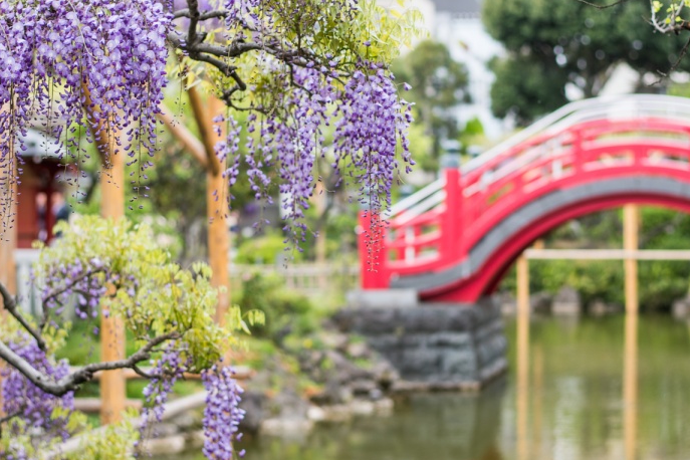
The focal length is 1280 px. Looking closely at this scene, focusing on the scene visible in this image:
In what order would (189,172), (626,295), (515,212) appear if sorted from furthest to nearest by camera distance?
(626,295) → (515,212) → (189,172)

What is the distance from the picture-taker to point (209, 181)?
6550 mm

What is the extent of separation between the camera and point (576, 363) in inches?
565

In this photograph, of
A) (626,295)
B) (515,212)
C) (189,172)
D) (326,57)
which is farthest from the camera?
(626,295)

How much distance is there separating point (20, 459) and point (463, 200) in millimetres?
8764

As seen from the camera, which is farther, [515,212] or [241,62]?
[515,212]

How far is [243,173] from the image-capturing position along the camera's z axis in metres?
10.1

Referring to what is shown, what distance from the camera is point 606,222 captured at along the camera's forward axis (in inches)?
845

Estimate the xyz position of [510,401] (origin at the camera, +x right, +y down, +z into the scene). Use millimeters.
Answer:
(1525, 1576, 11837)

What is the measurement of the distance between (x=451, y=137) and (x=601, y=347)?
8189 millimetres

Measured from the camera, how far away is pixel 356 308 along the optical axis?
41.9ft

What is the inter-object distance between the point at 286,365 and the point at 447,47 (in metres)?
14.5

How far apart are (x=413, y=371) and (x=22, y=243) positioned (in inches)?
164

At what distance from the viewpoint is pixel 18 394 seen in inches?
192

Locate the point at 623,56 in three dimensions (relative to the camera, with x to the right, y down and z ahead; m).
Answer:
(4.76, -2.97, 22.03)

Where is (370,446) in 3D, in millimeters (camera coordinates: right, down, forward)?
(189, 1627, 9656)

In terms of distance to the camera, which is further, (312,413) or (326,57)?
(312,413)

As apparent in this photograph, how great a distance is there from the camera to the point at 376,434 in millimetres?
10196

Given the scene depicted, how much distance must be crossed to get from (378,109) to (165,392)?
1160mm

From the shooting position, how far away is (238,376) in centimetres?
627

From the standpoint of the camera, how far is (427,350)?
12817 millimetres

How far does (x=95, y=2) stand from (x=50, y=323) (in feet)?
6.76

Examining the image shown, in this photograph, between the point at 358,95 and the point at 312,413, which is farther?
the point at 312,413
